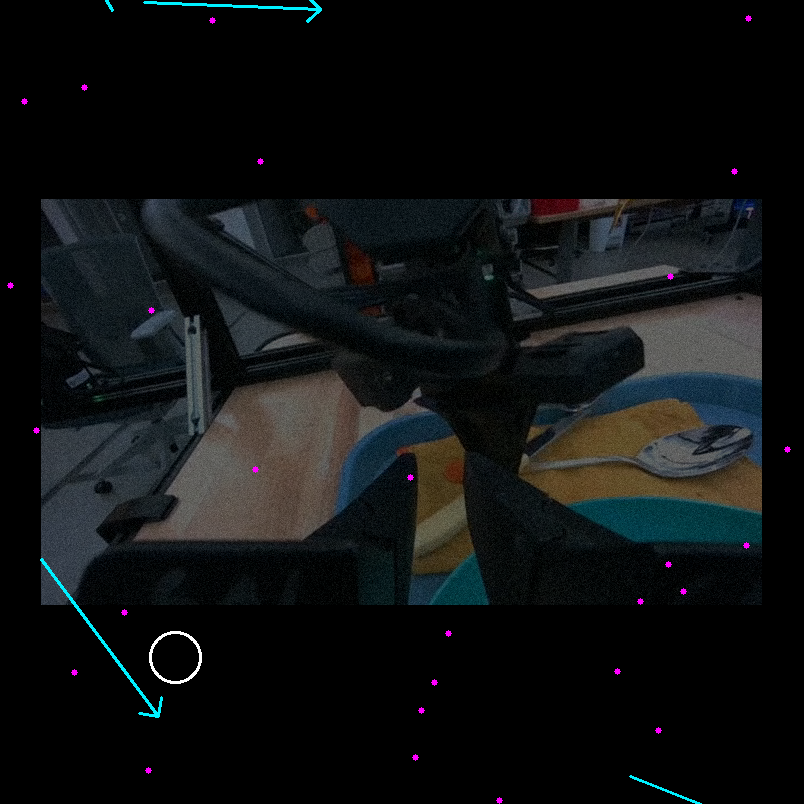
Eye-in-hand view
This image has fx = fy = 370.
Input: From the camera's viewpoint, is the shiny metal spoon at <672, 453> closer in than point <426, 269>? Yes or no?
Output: no
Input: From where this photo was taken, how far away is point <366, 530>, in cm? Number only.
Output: 6.1
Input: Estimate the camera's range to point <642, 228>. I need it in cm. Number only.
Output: 363.9
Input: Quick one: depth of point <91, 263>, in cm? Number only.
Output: 160.8
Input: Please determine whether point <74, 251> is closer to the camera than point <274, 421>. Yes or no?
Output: no
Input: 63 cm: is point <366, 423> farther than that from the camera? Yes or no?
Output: no
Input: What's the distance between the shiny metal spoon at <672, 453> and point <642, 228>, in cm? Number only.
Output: 444.0
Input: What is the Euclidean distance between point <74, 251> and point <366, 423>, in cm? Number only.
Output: 197.3
